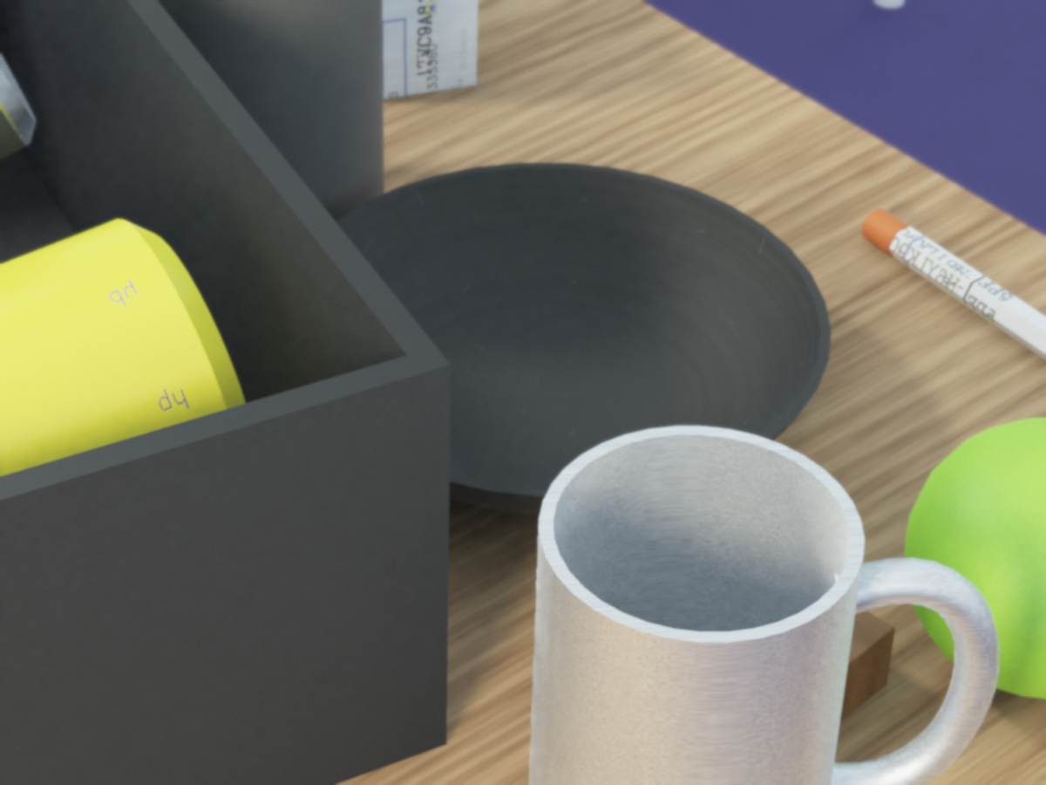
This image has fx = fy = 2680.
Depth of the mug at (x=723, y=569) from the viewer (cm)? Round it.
Roughly 62 centimetres.
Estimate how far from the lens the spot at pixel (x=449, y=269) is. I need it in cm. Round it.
Depth: 80 centimetres.
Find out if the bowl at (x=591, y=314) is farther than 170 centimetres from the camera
No.
